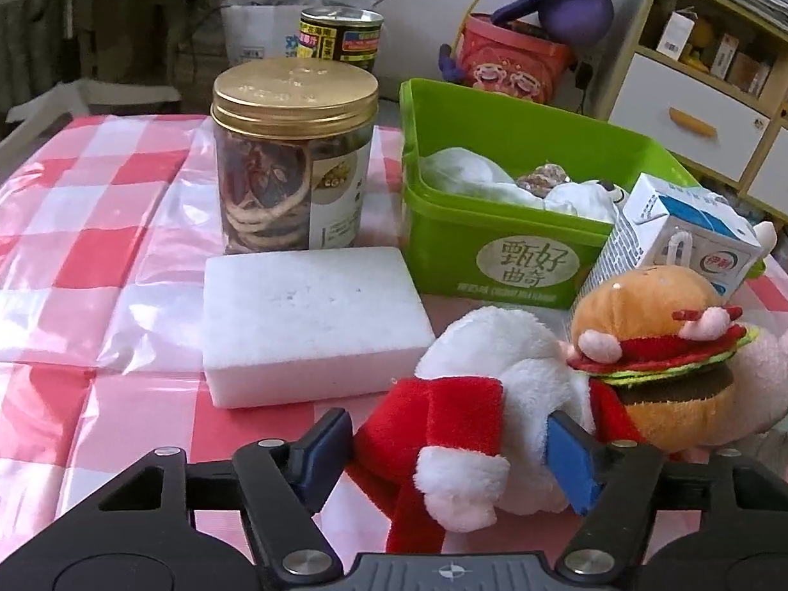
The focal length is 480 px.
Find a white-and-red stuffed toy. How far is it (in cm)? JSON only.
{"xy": [450, 449], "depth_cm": 12.3}
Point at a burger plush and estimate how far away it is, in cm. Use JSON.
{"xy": [656, 333], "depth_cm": 15.6}
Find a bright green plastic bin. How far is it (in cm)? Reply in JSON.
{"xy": [464, 247], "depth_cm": 24.3}
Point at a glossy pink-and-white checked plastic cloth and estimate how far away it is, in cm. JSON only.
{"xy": [70, 290], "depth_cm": 20.4}
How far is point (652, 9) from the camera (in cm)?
81.4
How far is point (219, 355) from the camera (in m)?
0.17
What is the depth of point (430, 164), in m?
0.30
